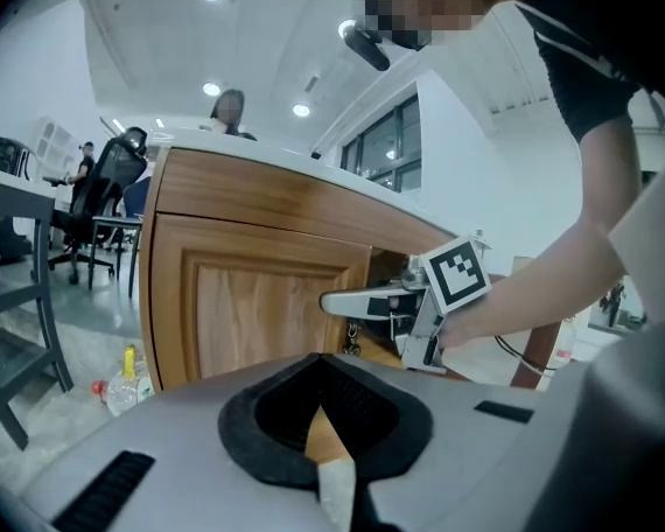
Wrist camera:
Query: What's the as-the-crow-flies distance from the surface at x=419, y=322 to the wooden cabinet at pixel x=260, y=210? Use m. No need to be exact. Number only. Answer "N/A" if you can't see it.
Result: 0.21
Query: depth of the surface at x=219, y=302
Use m. No need to be exact. Number only.
Result: 0.18
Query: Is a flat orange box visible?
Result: No
